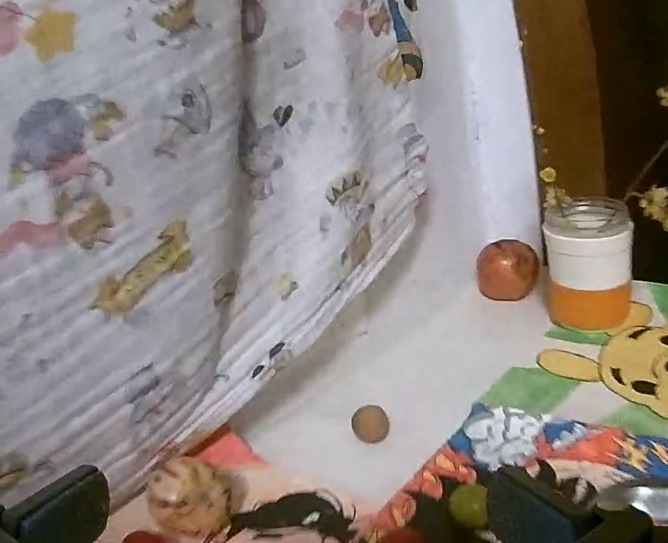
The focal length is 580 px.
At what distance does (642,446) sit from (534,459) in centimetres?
7.4

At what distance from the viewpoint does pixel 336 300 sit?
0.442 meters

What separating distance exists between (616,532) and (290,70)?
38.3 centimetres

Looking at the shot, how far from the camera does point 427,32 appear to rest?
21.36 inches

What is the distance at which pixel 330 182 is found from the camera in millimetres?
419

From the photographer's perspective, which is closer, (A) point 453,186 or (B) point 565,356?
(B) point 565,356

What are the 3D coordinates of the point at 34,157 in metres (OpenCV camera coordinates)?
(-0.150, -0.061, 0.267)

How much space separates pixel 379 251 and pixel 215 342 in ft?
0.537

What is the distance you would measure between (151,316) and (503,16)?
18.24 inches

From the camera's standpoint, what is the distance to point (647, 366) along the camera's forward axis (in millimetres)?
426

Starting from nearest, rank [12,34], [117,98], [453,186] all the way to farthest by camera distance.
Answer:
[12,34]
[117,98]
[453,186]

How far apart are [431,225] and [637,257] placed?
12.28 inches

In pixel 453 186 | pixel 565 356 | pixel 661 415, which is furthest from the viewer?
pixel 453 186

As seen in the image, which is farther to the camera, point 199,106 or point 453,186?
point 453,186

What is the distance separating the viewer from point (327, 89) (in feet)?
1.364

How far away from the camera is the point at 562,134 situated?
54.8cm

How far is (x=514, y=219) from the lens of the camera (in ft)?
2.064

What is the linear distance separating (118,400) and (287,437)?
0.145 metres

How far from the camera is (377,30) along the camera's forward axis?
44.4 cm

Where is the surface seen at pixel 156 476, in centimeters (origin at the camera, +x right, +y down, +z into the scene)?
(-10.6, 12.1, 32.4)

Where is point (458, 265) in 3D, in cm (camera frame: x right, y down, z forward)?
(13.2, -0.8, 61.2)

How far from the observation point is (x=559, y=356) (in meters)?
0.466

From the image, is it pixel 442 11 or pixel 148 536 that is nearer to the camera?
pixel 148 536
